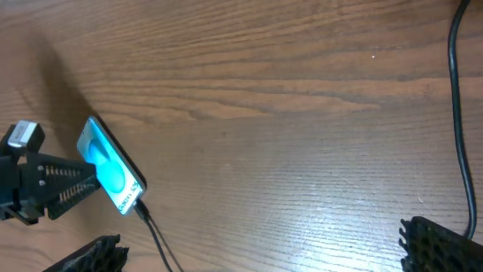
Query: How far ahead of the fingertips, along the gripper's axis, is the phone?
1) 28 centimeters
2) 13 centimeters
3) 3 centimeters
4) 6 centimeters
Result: 1
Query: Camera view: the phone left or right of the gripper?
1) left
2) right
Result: 1
